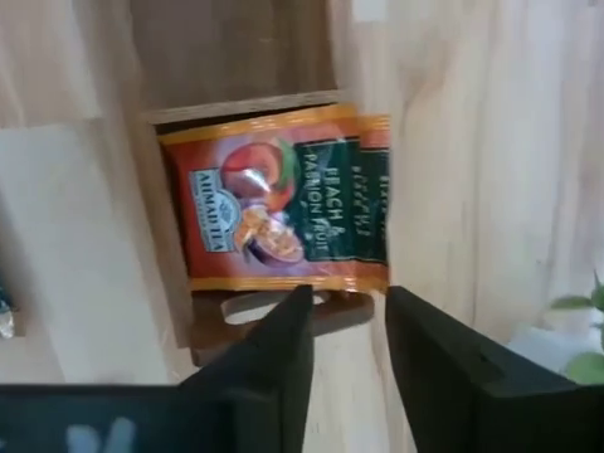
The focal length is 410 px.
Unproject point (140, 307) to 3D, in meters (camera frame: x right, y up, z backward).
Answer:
(-0.075, -0.038, -0.190)

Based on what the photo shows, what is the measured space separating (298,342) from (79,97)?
143mm

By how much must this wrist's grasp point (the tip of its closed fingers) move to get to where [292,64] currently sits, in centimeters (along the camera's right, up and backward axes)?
(-1.7, 8.9, -6.8)

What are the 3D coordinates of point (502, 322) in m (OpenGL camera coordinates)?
(0.133, -0.064, -0.266)

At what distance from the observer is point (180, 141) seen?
0.139m

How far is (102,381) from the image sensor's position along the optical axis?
19.4 centimetres

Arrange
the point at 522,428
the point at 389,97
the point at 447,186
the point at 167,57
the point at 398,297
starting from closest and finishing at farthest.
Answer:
the point at 522,428 → the point at 398,297 → the point at 167,57 → the point at 389,97 → the point at 447,186

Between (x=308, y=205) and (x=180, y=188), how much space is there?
45mm

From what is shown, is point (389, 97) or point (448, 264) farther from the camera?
point (448, 264)

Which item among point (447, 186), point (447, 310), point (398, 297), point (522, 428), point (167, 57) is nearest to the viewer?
point (522, 428)

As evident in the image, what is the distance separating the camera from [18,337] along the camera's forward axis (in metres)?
0.177

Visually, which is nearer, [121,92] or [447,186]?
[121,92]

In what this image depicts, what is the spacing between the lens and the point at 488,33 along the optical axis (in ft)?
0.685

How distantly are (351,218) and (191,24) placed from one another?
0.328ft

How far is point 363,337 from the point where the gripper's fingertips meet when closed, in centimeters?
13.5

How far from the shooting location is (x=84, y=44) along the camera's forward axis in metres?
0.158

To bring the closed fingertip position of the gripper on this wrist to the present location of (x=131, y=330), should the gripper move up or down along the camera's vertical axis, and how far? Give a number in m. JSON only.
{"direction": "down", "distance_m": 0.029}

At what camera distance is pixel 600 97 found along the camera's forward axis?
0.242 m

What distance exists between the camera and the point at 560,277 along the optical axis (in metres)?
0.271

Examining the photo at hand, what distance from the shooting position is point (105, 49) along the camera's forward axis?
0.160m

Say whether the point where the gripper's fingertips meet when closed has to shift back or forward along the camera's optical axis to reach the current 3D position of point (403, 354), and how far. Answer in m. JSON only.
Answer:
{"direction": "back", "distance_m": 0.019}

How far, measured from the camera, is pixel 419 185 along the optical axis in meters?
0.220

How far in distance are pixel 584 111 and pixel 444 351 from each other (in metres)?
0.243

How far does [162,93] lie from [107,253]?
0.073 m

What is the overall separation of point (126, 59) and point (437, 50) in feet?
0.474

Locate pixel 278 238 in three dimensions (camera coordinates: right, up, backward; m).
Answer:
(-0.008, -0.004, -0.144)
